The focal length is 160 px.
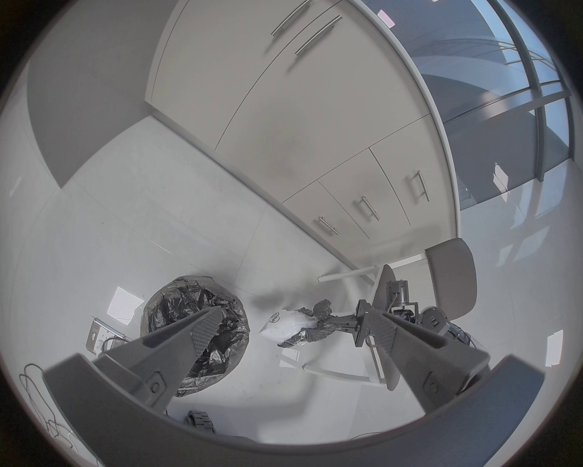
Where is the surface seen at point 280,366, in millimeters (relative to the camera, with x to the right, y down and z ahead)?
(-48, 599, 586)

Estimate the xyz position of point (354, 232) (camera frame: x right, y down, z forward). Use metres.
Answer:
(0.326, -0.009, 0.777)

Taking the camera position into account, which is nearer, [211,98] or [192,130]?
[211,98]

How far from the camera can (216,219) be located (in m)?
0.612

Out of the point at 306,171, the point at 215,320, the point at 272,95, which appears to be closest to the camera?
the point at 215,320

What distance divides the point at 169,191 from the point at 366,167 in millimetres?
728

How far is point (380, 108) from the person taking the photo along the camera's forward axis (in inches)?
12.85

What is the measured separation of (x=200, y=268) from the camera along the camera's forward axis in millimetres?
516

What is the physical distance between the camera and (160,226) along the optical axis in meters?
0.454

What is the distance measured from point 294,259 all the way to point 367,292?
0.953 metres

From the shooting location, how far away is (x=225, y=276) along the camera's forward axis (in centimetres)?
57.1

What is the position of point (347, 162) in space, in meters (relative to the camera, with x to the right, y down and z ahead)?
(0.191, -0.244, 0.492)

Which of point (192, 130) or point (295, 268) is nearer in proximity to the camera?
point (192, 130)

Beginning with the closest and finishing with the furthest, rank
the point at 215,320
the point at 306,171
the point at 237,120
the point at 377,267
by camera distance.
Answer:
the point at 215,320 < the point at 237,120 < the point at 306,171 < the point at 377,267

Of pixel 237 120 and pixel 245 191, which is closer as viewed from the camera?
pixel 237 120

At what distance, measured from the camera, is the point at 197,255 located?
0.521 meters

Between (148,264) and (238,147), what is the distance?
51.8 cm

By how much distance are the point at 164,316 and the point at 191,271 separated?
27.2 cm

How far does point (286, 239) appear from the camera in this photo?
2.772 ft

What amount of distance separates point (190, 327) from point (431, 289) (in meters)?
1.565

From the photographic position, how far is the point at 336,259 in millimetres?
1124

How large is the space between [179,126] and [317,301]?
114.2cm

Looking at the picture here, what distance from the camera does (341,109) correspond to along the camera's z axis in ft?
1.184
